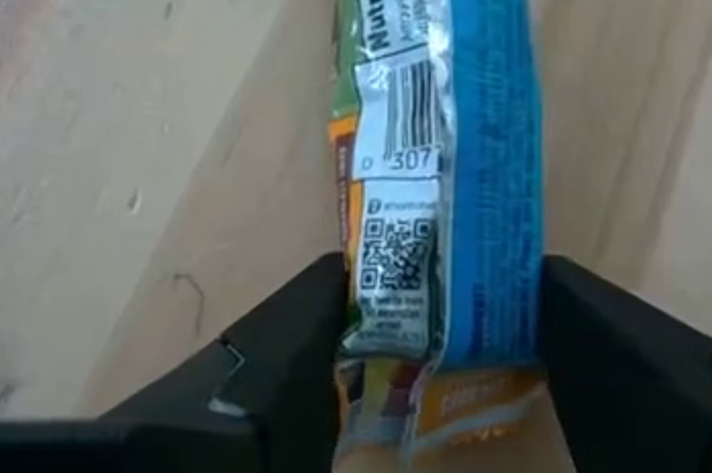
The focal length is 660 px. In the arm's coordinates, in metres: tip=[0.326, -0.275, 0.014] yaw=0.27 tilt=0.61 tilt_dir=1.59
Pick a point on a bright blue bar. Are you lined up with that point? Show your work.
Bright blue bar: pixel (439, 100)
Going straight down, the gripper lands at: (444, 281)
Gap right in the picture ≈ -0.006 m
Gap up in the picture ≈ 0.023 m
Picture right, in the arm's axes = (cos(yaw), sin(yaw)) = (cos(0.27), sin(0.27)) = (0.964, 0.267)
Picture up, in the arm's axes = (-sin(yaw), cos(yaw)) = (-0.267, 0.964)
Move = gap right × picture right + gap up × picture up = -0.006 × (0.964, 0.267) + 0.023 × (-0.267, 0.964) = (-0.012, 0.021) m
Goal = tip + move = (0.326, -0.275) + (-0.012, 0.021) = (0.314, -0.254) m
Distance to move = √((-0.012)² + 0.021²) = 0.024 m
Lined up (within 0.02 m)? 0.024 ≥ 0.02, so no
